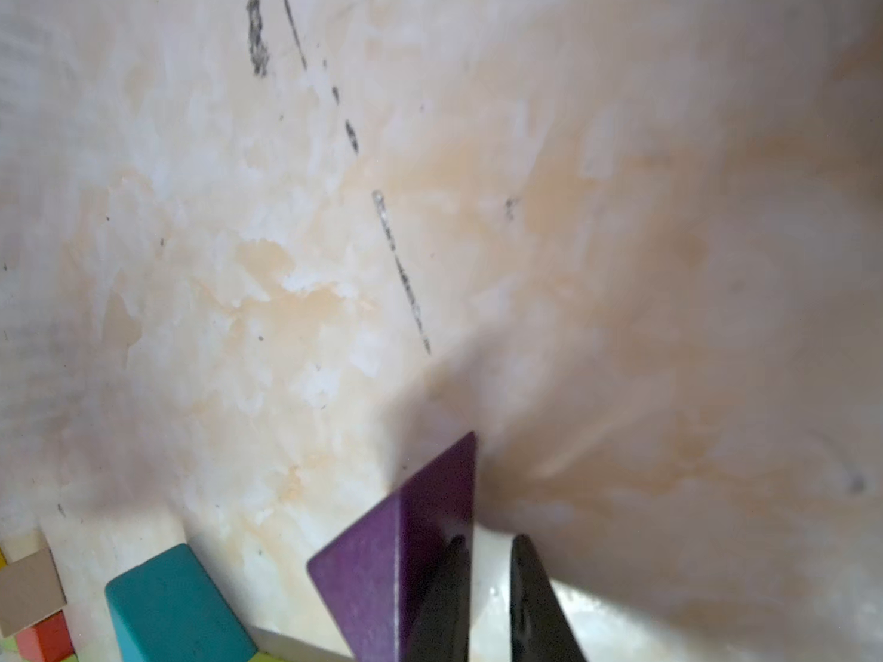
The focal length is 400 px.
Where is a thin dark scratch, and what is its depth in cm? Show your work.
Position in the image: (377, 194)
Edges: (376, 190), (429, 354)
Size in pixels = √((429 − 376)² + (354 − 190)²) = 172 px
True size ≈ 4.3 cm
Distance from the camera = focal length × true size / size in pixels = 400 × 4.3 / 172 = 10.0 cm
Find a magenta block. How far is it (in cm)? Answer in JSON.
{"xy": [373, 572], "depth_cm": 8.3}
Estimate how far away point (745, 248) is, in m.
0.071
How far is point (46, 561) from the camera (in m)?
0.281
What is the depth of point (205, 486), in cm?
17.0
